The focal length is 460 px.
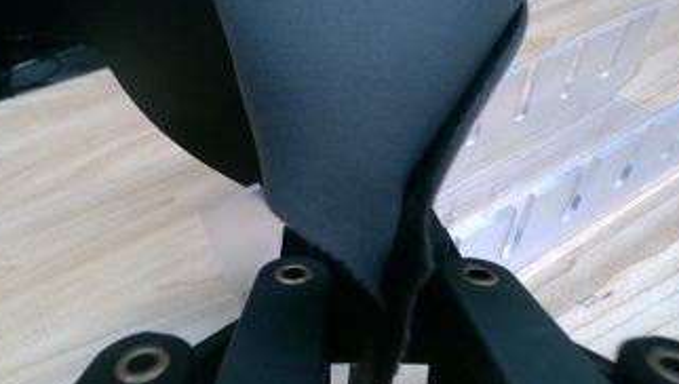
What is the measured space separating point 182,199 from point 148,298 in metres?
0.066

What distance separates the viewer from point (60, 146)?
0.305 meters

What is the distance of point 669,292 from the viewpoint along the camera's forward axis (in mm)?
227

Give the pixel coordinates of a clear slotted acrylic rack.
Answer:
[593, 146]

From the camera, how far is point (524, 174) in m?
0.280

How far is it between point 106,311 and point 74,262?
0.040 meters

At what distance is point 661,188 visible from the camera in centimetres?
27.0

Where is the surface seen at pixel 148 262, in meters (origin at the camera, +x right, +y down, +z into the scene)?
(-0.103, 0.038, 0.241)

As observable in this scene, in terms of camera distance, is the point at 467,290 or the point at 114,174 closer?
the point at 467,290

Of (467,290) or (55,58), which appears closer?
(467,290)

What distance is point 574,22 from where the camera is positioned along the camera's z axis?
40.0cm

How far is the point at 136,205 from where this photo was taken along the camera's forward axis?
10.55 inches

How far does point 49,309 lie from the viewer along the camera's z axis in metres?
0.224

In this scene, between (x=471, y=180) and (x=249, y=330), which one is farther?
(x=471, y=180)

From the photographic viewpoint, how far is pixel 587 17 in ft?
1.329

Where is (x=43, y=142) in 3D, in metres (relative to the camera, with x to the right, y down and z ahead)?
(-0.210, -0.035, 0.309)
